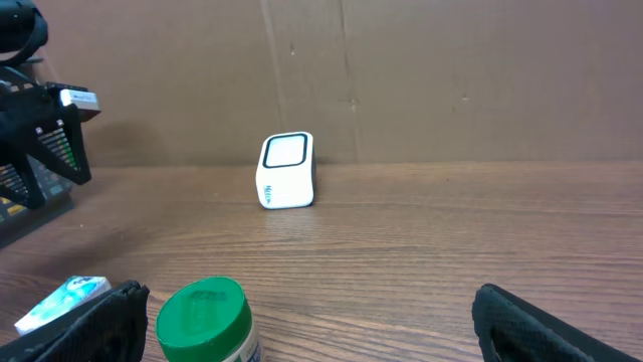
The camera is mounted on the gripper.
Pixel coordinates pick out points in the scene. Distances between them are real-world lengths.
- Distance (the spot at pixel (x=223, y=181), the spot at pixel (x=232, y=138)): 0.113 m.
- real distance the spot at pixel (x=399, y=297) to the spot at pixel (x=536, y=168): 0.362 m.
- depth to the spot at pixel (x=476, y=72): 0.521 m.
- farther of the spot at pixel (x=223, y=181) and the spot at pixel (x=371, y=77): The spot at pixel (x=223, y=181).
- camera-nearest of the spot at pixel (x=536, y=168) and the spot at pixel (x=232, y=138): The spot at pixel (x=536, y=168).
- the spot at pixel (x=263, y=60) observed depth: 0.623 m.
